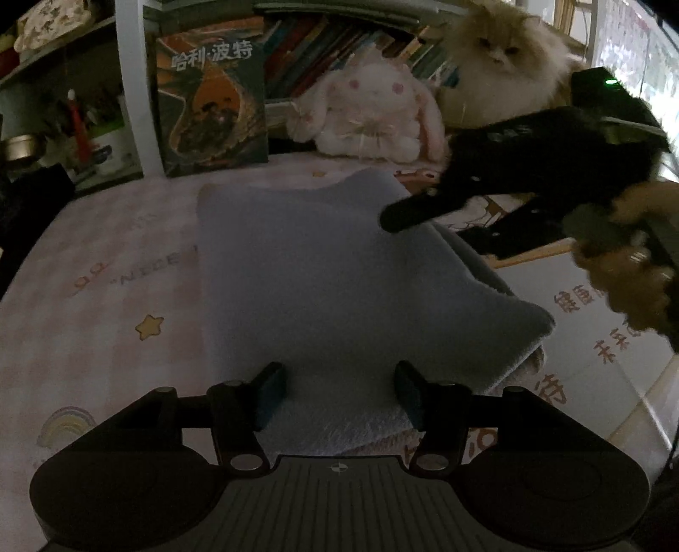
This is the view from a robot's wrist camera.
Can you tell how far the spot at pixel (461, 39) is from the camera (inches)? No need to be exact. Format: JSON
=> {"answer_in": 13}
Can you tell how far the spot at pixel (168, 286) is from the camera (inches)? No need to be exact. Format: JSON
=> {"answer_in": 10}
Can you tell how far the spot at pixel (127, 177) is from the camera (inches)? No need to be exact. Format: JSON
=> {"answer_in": 18}
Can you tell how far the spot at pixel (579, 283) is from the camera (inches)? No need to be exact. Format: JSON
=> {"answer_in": 11}
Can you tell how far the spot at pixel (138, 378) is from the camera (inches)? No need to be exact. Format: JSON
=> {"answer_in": 7}
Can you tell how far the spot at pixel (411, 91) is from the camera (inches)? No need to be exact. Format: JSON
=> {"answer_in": 15}
